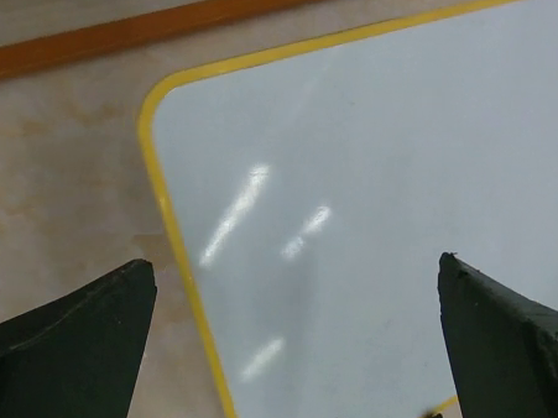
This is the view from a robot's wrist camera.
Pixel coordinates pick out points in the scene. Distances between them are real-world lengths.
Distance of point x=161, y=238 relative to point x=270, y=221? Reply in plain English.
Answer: Going straight from point x=270, y=221 to point x=161, y=238 covers 13.5 cm.
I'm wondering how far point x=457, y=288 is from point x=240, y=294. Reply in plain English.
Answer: The real-world distance between point x=240, y=294 and point x=457, y=288 is approximately 14.1 cm.
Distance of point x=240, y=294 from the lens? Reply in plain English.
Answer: Along the camera's viewing axis, point x=240, y=294 is 25.0 cm out.
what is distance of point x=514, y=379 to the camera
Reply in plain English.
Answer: Point x=514, y=379 lies at roughly 9.5 cm from the camera.
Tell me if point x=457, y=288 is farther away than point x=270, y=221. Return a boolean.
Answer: false
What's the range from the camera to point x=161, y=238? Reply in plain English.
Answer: Looking through the camera, point x=161, y=238 is about 35.1 cm away.
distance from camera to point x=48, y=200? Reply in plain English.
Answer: The distance from the camera to point x=48, y=200 is 33.3 cm.
